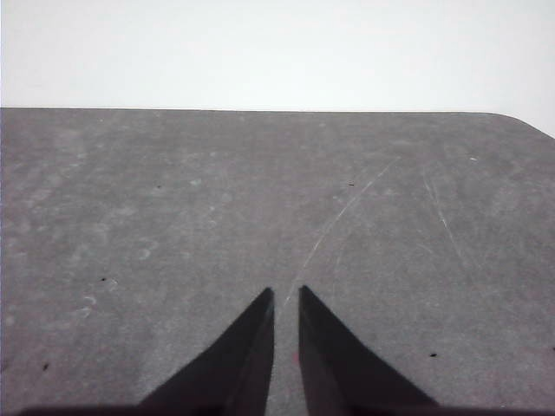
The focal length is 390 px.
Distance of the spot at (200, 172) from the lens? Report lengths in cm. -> about 48.4 cm
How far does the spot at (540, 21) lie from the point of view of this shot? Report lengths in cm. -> about 61.9 cm
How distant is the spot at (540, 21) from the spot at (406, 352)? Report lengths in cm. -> about 62.3 cm
